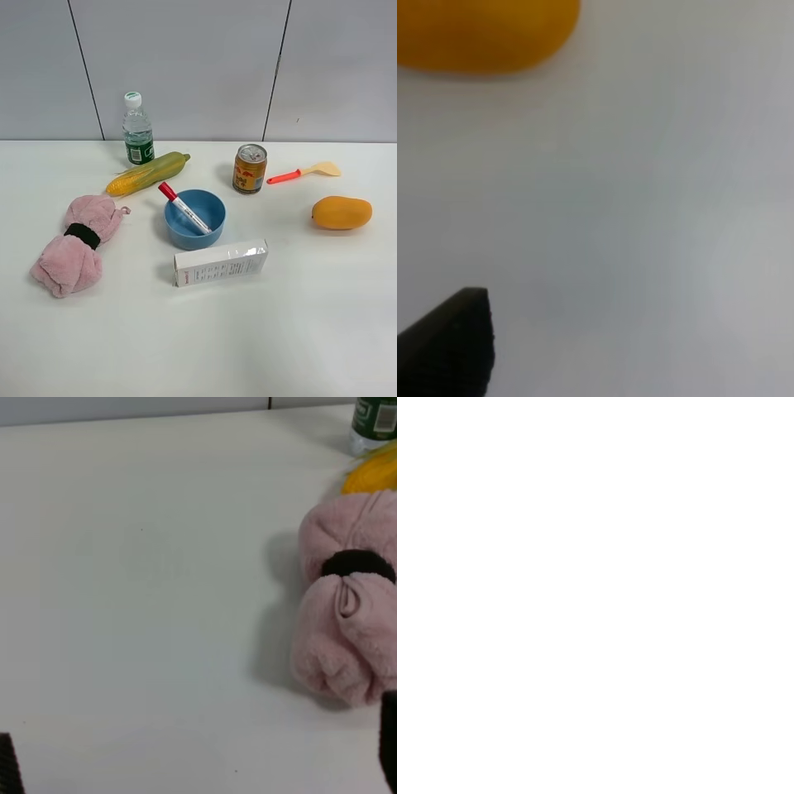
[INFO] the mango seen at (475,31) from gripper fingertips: 22.6 cm
